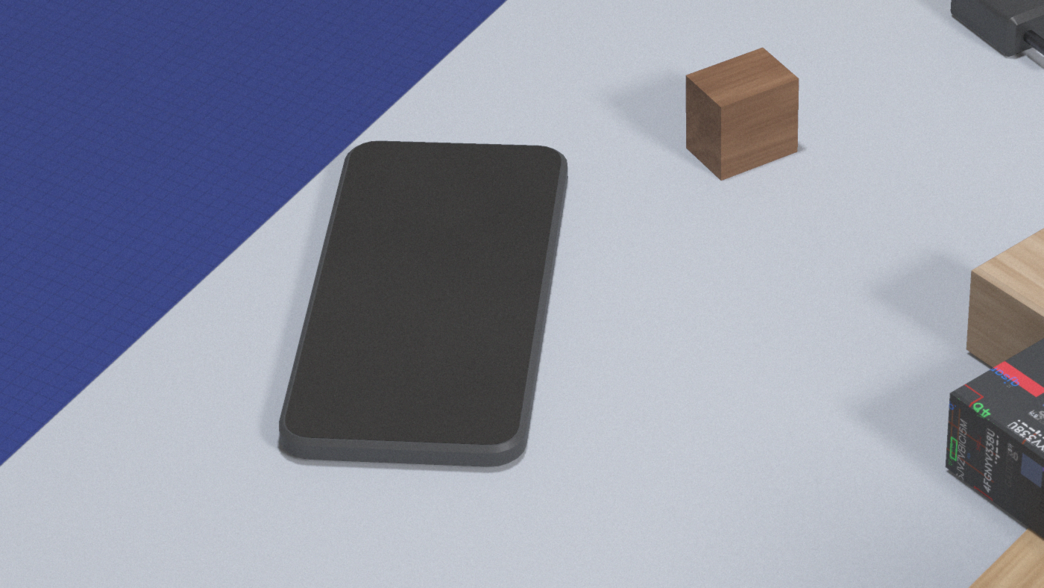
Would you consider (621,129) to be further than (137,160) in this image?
No

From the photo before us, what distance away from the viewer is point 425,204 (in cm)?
98.4

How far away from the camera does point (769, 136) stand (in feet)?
3.287

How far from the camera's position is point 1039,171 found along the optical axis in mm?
999

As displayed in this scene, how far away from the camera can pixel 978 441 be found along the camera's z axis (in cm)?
87.0

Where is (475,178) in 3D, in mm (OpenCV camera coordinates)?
(-15, -37, 994)

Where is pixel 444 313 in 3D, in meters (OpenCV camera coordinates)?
(-0.023, 0.006, 0.941)

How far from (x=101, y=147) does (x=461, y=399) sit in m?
1.591

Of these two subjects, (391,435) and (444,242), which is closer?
(391,435)

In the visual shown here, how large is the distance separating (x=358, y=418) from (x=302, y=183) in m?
1.520

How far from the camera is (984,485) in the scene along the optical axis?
0.876 meters

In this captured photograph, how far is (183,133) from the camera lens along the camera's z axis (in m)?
2.473

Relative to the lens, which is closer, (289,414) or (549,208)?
(289,414)

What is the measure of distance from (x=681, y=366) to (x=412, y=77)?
1609 millimetres

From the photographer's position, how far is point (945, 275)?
95.9 cm

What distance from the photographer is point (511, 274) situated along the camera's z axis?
954 millimetres

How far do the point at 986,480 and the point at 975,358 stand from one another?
6.2 centimetres

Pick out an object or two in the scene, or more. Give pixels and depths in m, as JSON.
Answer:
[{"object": "phone", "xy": [428, 306], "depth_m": 0.944}]
